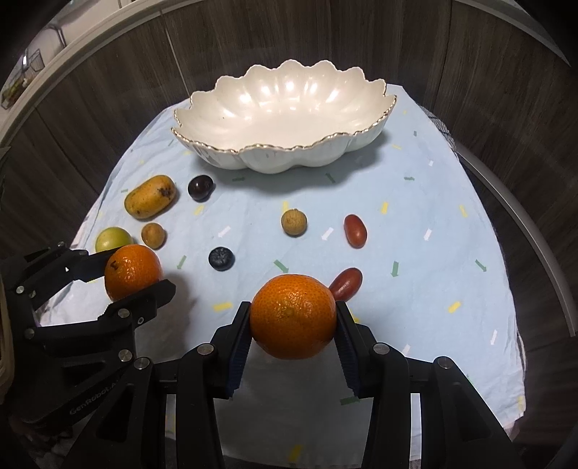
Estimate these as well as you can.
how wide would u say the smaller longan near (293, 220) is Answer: 2.1 centimeters
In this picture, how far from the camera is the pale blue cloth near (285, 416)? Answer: 12.2 centimeters
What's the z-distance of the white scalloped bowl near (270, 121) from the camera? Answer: 28.6 centimeters
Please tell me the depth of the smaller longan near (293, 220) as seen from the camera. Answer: 18.2 centimeters
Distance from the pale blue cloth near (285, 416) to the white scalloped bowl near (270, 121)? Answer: 34.5 centimeters
